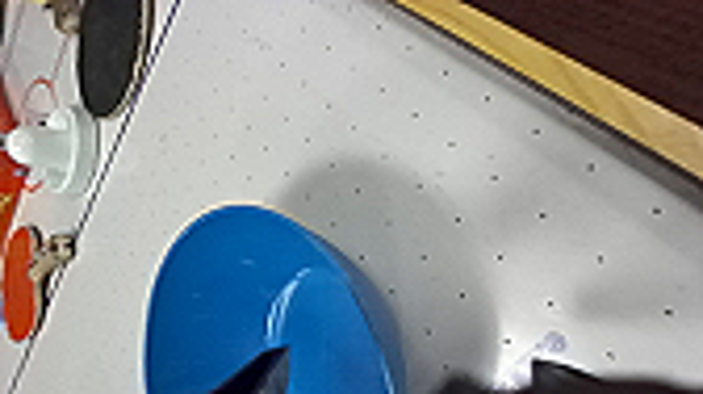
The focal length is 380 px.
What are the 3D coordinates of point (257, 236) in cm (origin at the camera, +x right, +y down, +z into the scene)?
(-4.8, 2.1, 19.6)

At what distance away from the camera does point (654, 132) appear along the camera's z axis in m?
0.124

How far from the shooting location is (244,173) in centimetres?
26.9

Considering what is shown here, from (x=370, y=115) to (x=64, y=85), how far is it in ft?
1.611

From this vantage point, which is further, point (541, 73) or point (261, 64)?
point (261, 64)

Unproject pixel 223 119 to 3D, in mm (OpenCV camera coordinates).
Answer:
(-95, -58, 285)

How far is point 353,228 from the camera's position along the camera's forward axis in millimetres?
212

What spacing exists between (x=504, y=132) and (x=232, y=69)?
0.205m

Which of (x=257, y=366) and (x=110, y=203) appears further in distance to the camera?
(x=110, y=203)

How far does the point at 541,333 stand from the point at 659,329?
3.9 cm

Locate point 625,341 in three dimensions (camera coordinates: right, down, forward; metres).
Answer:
(0.102, 0.054, 0.140)

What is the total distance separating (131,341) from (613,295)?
1.260 feet

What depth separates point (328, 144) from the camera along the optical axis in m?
0.225

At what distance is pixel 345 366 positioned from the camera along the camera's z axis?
20.9cm

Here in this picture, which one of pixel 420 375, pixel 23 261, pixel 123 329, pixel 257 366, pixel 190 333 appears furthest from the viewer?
pixel 23 261

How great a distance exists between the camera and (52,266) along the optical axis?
1.456 ft

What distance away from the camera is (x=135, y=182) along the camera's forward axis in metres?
0.362

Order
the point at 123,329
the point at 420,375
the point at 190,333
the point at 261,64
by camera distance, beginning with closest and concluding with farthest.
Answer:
the point at 420,375 → the point at 190,333 → the point at 261,64 → the point at 123,329

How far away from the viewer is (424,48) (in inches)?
7.51

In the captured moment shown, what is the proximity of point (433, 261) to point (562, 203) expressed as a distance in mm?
63

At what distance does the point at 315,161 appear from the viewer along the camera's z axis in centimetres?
23.0

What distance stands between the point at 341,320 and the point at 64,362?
42.1 centimetres

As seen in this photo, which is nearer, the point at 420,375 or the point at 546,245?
the point at 546,245
